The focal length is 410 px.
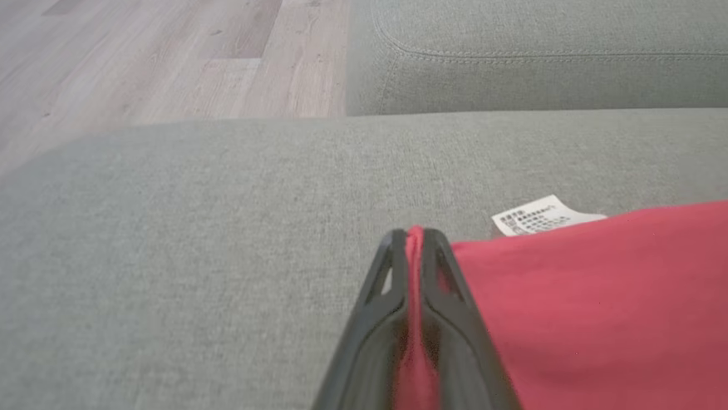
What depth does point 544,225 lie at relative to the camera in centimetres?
17.3

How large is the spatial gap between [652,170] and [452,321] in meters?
0.186

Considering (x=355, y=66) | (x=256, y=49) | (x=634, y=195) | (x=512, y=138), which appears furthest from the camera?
(x=256, y=49)

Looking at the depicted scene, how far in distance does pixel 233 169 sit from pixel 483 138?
0.461 feet

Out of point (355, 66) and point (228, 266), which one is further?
point (355, 66)

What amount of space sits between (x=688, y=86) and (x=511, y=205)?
32.7 cm

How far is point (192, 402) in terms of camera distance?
14.0 cm

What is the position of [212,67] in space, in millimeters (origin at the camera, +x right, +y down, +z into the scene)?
(-366, -334, 1035)

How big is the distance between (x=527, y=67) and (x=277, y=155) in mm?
260

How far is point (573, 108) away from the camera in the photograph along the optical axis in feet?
1.229

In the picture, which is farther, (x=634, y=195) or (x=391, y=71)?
(x=391, y=71)

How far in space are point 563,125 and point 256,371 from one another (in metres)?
0.213

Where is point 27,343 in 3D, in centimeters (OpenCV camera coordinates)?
(-12.9, 5.3, 16.6)

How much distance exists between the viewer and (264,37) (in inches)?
44.41

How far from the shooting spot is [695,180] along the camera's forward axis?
187 mm

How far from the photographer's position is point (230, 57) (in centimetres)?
106.0

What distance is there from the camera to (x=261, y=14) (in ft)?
4.035

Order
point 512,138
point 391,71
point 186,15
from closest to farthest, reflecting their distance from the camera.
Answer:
point 512,138
point 391,71
point 186,15

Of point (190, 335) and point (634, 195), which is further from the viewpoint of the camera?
point (634, 195)

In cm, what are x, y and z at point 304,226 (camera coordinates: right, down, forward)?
(-2.7, 1.0, 19.0)

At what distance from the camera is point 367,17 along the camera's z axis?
451mm

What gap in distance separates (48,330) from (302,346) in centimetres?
10.2

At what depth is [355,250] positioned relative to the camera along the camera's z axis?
176mm
